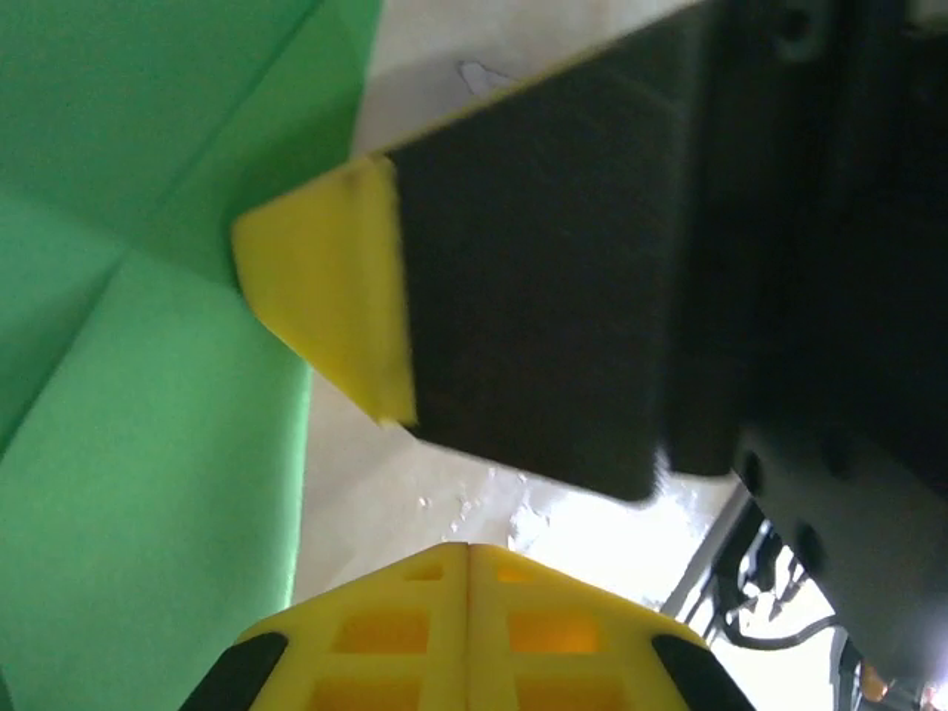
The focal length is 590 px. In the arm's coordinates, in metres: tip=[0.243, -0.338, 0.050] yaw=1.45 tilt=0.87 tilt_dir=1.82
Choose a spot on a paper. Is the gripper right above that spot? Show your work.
Paper: pixel (135, 372)
Spot straight below the gripper: (342, 510)
Gap right in the picture ≈ -0.035 m
Gap up in the picture ≈ 0.033 m
Picture right, in the arm's axes = (cos(yaw), sin(yaw)) = (cos(1.45), sin(1.45)) = (0.121, 0.993)
Picture up, in the arm's axes = (-sin(yaw), cos(yaw)) = (-0.993, 0.121)
Move = gap right × picture right + gap up × picture up = -0.035 × (0.121, 0.993) + 0.033 × (-0.993, 0.121) = (-0.037, -0.031) m
Goal = tip + move = (0.243, -0.338) + (-0.037, -0.031) = (0.206, -0.369) m
Length of the move = √((-0.037)² + (-0.031)²) = 0.048 m
Lined up (within 0.02 m)? 0.048 ≥ 0.02, so no
